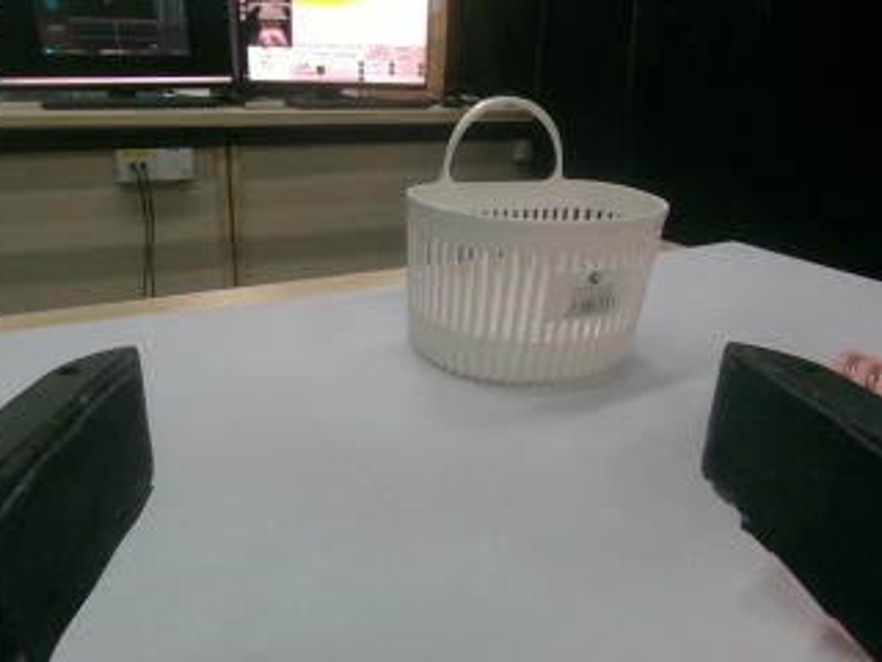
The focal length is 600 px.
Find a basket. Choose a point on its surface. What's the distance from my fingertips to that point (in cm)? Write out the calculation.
Where the fingertips would meet: at (419, 370), depth ≈ 11.4 cm
Basket: at (530, 252), depth ≈ 31.3 cm
Forward = object depth − fingertip depth = 31.3 − 11.4 = 19.9 cm
Right of the fingertips ≈ 7.5 cm
Down from the fingertips ≈ -4.9 cm
Total distance = √(forward² + right² + down²) = √(19.9² + 7.5² + (-4.9)²) = 21.8 cm
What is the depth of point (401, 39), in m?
1.84
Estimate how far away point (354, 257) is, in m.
1.70
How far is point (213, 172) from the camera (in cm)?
145.0
